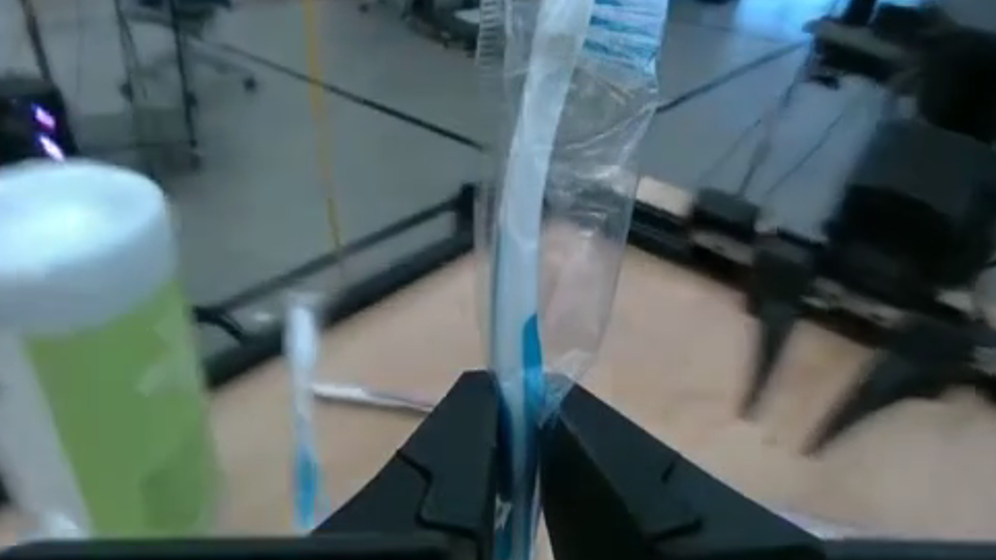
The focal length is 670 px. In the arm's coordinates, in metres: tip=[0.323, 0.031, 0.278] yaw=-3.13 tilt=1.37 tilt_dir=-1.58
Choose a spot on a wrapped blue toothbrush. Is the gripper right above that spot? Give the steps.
Wrapped blue toothbrush: pixel (534, 211)
Spot straight below the gripper: (513, 396)
Error right in the picture ≈ -0.001 m
Error up in the picture ≈ 0.004 m
Picture right, in the arm's axes = (cos(yaw), sin(yaw)) = (cos(-3.13), sin(-3.13)) = (-1.000, -0.012)
Picture up, in the arm's axes = (-sin(yaw), cos(yaw)) = (0.012, -1.000)
Move = error right × picture right + error up × picture up = -0.001 × (-1.000, -0.012) + 0.004 × (0.012, -1.000) = (0.001, -0.004) m
New position = tip + move = (0.323, 0.031) + (0.001, -0.004) = (0.324, 0.027) m
Length of the move = √(0.001² + (-0.004)²) = 0.004 m
Lined up (within 0.02 m)? 0.004 < 0.02, so yes
